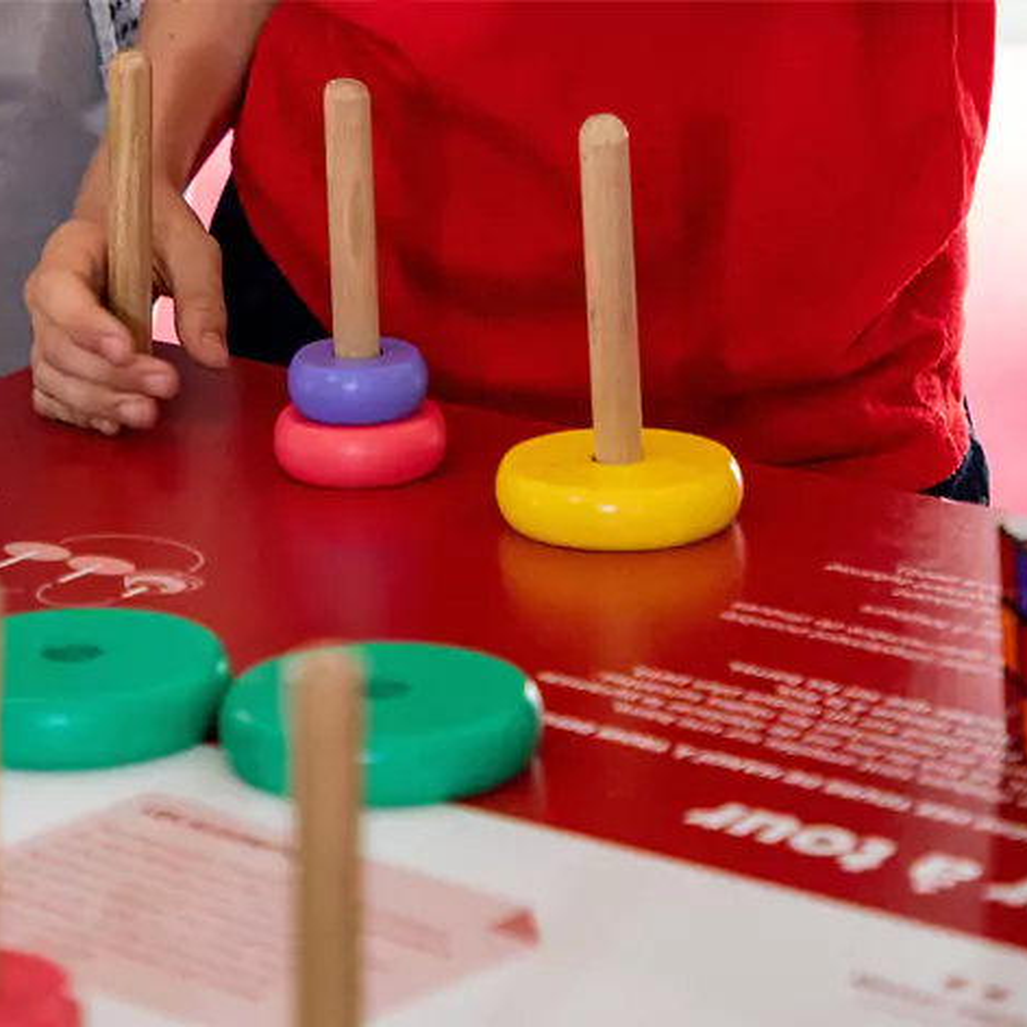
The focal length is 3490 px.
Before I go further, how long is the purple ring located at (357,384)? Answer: ~5.0 centimeters
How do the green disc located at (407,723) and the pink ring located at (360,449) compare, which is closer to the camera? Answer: The green disc
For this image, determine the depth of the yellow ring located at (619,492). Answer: ~116.8 centimeters
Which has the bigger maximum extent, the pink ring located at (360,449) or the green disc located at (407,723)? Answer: The green disc
